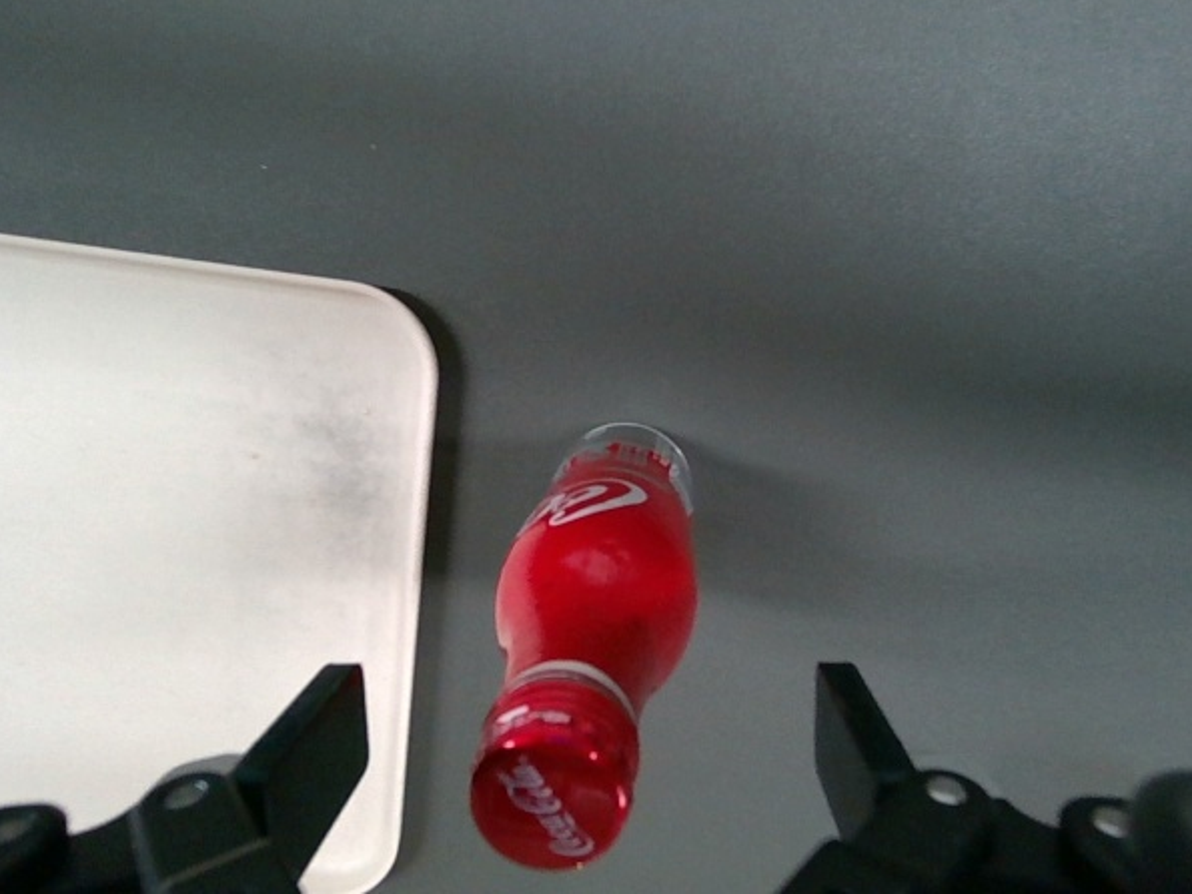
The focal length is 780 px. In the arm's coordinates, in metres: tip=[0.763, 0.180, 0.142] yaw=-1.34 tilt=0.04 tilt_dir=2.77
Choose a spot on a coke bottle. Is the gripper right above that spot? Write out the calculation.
Coke bottle: at (589, 584)
Spot straight below the gripper: (582, 678)
Error right in the picture ≈ 0.000 m
Error up in the picture ≈ 0.013 m
Picture right, in the arm's axes = (cos(yaw), sin(yaw)) = (cos(-1.34), sin(-1.34)) = (0.229, -0.973)
Picture up, in the arm's axes = (-sin(yaw), cos(yaw)) = (0.973, 0.229)
Move = error right · picture right + error up · picture up = 0.000 · (0.229, -0.973) + 0.013 · (0.973, 0.229) = (0.013, 0.003) m
Goal = tip + move = (0.763, 0.180) + (0.013, 0.003) = (0.776, 0.183) m
Distance to move = √(0.013² + 0.003²) = 0.013 m
Lined up (within 0.02 m)? 0.013 < 0.02, so yes
